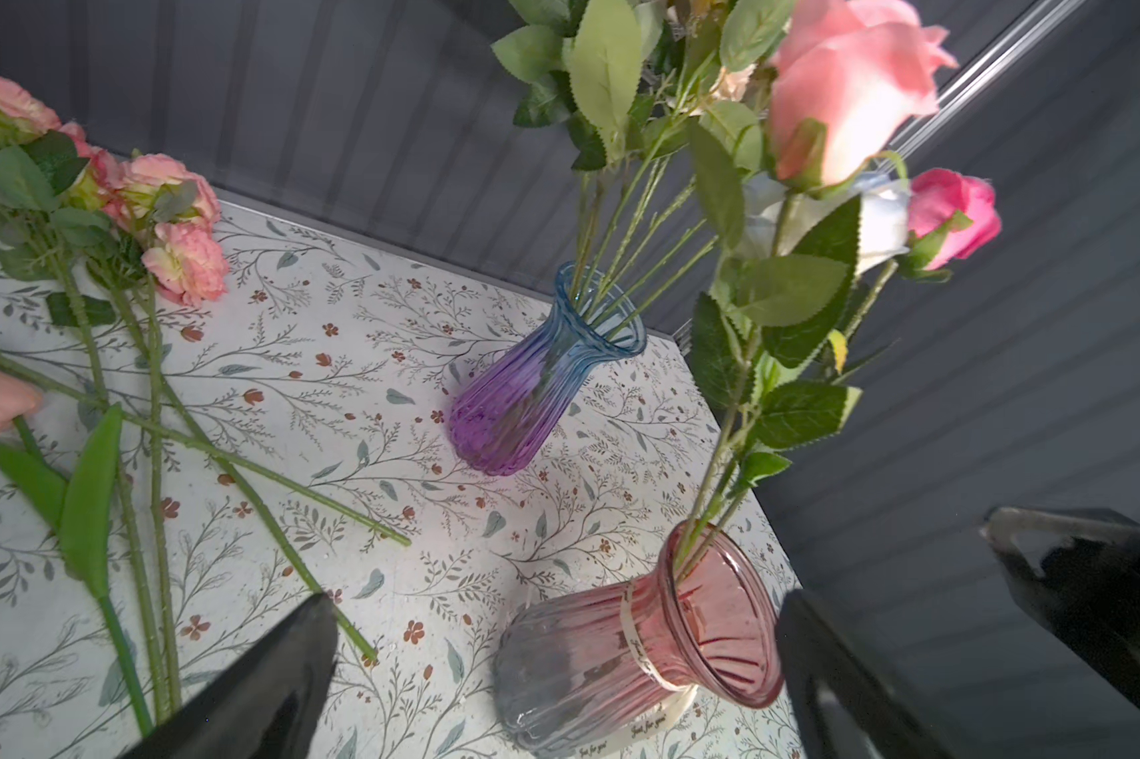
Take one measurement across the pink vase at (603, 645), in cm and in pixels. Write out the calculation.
Real span ≈ 21.9 cm
Edge pixels: (494, 672), (771, 604)
Apparent span = sqrt((771 - 494)^2 + (672 - 604)^2) = 285 px
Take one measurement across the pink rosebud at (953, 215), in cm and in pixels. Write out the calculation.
Real span ≈ 5.3 cm
Edge pixels: (936, 169), (968, 255)
Apparent span = sqrt((968 - 936)^2 + (255 - 169)^2) = 92 px
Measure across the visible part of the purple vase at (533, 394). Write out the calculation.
Real span ≈ 22.4 cm
Edge pixels: (475, 468), (618, 288)
Apparent span = sqrt((618 - 475)^2 + (468 - 288)^2) = 230 px
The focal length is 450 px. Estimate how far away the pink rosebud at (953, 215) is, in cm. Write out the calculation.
Depth = focal length * real span / apparent span = 450 * 5.3 / 92 = 25.9 cm
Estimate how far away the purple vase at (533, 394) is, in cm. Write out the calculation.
Depth = focal length * real span / apparent span = 450 * 22.4 / 230 = 43.8 cm
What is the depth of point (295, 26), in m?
0.43
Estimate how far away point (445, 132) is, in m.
0.55
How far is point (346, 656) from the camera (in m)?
0.33
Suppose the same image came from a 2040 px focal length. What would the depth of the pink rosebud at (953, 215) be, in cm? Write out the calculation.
Depth = focal length * real span / apparent span = 2040 * 5.3 / 92 = 117.5 cm
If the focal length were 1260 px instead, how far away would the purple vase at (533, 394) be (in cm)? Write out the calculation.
Depth = focal length * real span / apparent span = 1260 * 22.4 / 230 = 122.7 cm
